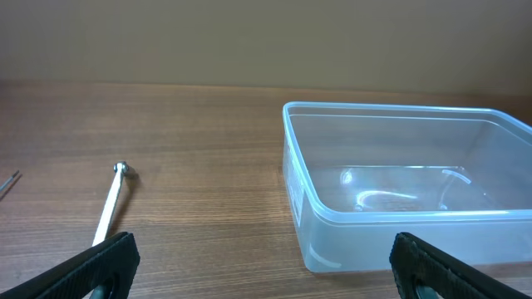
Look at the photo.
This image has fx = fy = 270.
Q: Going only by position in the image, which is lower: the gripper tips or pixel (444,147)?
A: the gripper tips
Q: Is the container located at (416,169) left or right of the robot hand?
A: right
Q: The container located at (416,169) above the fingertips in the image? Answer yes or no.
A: yes
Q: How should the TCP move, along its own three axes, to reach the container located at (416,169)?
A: 0.226 meters right, 0.132 meters down, 0.280 meters forward
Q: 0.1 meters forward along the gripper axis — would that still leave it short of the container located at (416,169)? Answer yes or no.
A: yes
